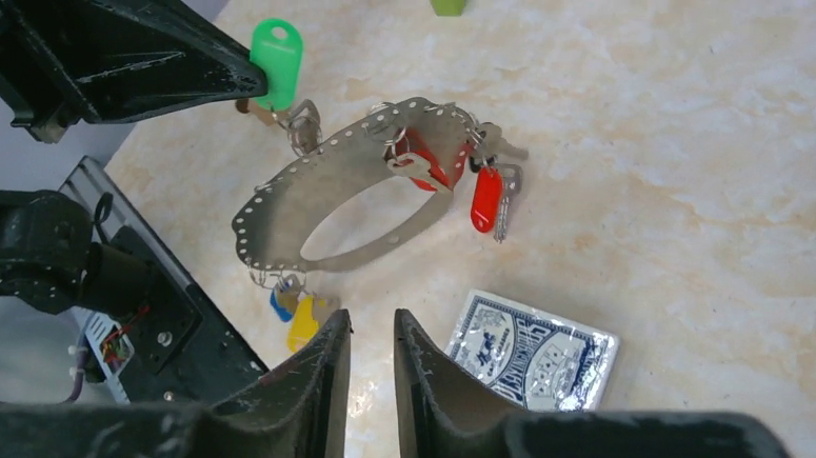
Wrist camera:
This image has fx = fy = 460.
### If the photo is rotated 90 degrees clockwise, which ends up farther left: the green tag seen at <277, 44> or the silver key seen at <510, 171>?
the silver key

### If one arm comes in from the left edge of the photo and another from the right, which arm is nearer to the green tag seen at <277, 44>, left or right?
left

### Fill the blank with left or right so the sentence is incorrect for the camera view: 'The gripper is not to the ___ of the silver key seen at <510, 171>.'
left

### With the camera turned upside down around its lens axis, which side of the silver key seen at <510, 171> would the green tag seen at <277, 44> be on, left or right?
right

